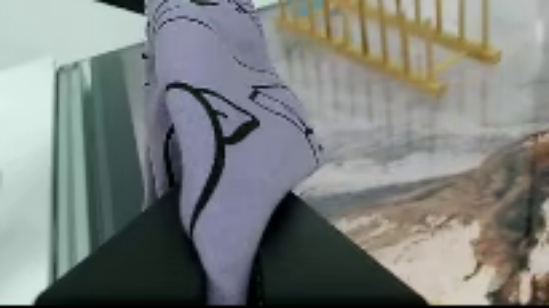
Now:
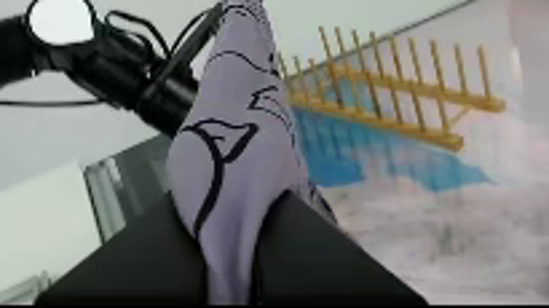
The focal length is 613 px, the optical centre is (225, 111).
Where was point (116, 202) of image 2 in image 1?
[79, 106]
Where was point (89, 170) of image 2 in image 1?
[62, 69]
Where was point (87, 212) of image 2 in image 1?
[48, 113]
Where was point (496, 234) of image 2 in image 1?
[458, 189]
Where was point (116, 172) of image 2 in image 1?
[88, 77]
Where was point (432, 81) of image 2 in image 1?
[430, 22]
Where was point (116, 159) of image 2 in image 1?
[91, 63]
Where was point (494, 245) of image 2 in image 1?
[452, 199]
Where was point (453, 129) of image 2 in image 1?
[438, 76]
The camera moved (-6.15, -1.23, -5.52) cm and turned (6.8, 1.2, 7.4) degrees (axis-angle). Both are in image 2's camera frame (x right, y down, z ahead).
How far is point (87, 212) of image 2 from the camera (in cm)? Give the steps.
Match in image 1: (48, 113)
Lens distortion: small
Corrected for the turn = (48, 113) rotated by (-6.8, -1.2, -7.4) degrees = (39, 210)
Parallax in x = 39 - 87 = -48 px
Pixels from centre = 39 - 225 = -186 px
Depth = (focal length · move right - pixels from centre · move ahead) / parallax = (613 · (-6.15) - (-186) · (-5.52)) / (-48) = (-3769.95 - 1026.72) / (-48) = -4796.67 / (-48) = 99.9 cm
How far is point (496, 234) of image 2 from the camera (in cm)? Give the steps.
Match in image 1: (458, 189)
Lens distortion: small
Corrected for the turn = (458, 189) rotated by (-6.8, -1.2, -7.4) degrees = (461, 233)
Parallax in x = 461 - 496 = -35 px
Pixels from centre = 461 - 225 = 236 px
Depth = (focal length · move right - pixels from centre · move ahead) / parallax = (613 · (-6.15) - 236 · (-5.52)) / (-35) = (-3769.95 - (-1302.72)) / (-35) = -2467.23 / (-35) = 70.5 cm
